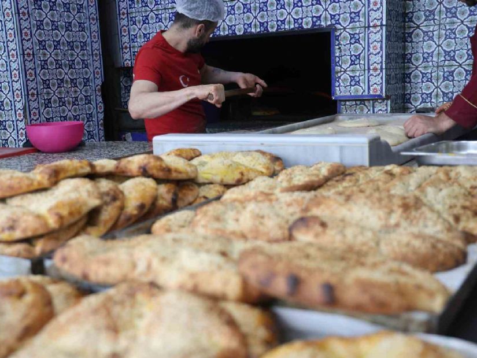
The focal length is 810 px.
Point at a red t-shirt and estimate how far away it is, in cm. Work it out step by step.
Location: (169, 80)
Edge pixels: (156, 33), (184, 132)
Size in the image = sqrt((184 - 156)^2 + (132 - 33)^2) = 103 px
Physical size: about 49.9 cm
Distance = focal length * physical size / size in the image = 810 * 49.9 / 103 = 392.4 cm
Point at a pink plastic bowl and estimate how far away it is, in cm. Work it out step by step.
Location: (55, 136)
Edge pixels: (28, 137), (82, 135)
Size in the image = sqrt((82 - 28)^2 + (137 - 135)^2) = 54 px
Physical size: about 23.6 cm
Distance = focal length * physical size / size in the image = 810 * 23.6 / 54 = 354.0 cm
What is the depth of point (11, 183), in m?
2.068
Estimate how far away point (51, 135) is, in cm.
346.5
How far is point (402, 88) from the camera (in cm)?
480.2
